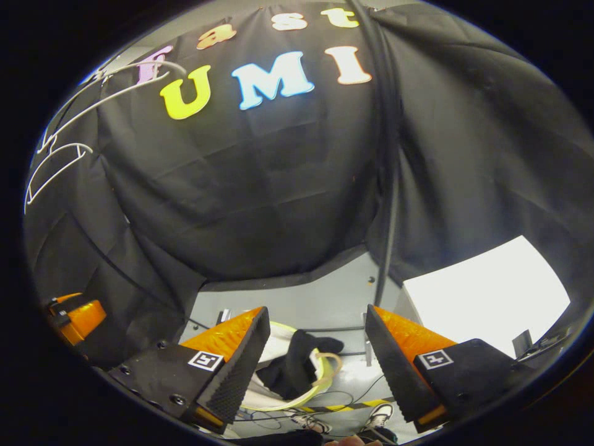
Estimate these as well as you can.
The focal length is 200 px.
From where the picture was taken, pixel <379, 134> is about 0.797 meters away.
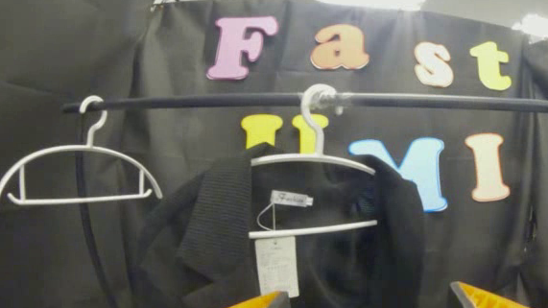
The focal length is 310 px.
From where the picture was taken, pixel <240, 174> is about 0.297 meters away.
